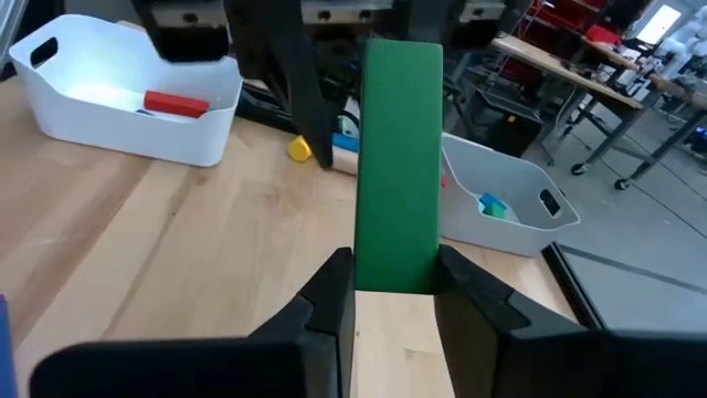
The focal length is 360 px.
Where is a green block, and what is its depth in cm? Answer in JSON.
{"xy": [396, 247], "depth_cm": 10.3}
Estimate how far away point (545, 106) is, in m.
3.786
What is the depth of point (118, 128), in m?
0.363
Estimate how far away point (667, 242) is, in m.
3.040
